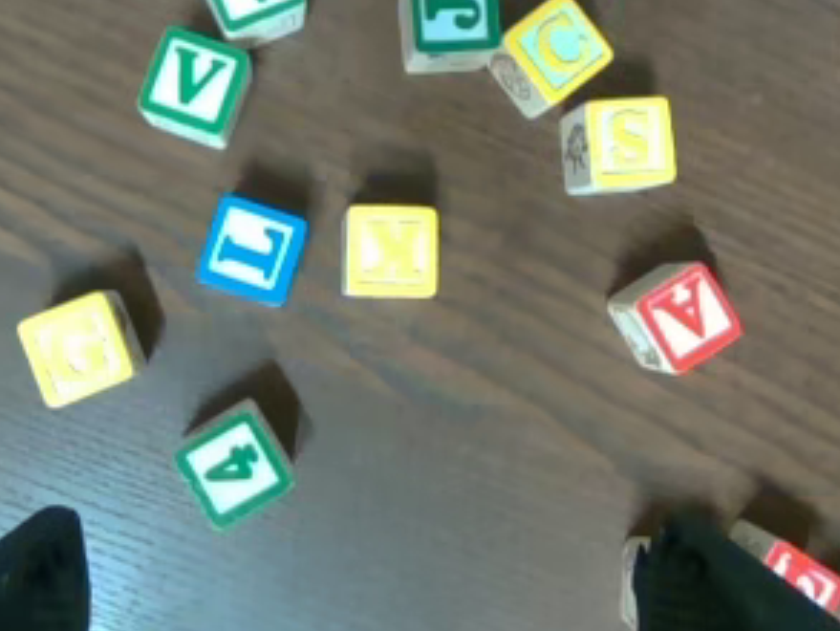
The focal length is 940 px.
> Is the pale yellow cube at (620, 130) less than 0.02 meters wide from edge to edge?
no
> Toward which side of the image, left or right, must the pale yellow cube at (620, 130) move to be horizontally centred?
left
